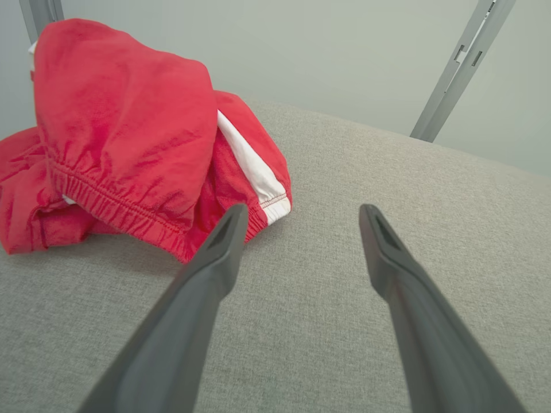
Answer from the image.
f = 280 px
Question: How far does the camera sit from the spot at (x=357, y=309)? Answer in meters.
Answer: approximately 0.209 meters

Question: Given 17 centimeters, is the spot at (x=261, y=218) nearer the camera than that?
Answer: no

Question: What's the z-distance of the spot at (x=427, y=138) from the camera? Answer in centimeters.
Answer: approximately 76.8 centimeters

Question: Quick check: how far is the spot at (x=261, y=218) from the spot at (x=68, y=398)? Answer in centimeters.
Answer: approximately 15.3 centimeters

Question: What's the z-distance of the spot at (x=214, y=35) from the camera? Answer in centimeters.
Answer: approximately 68.9 centimeters

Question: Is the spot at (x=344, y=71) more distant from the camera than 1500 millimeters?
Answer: no

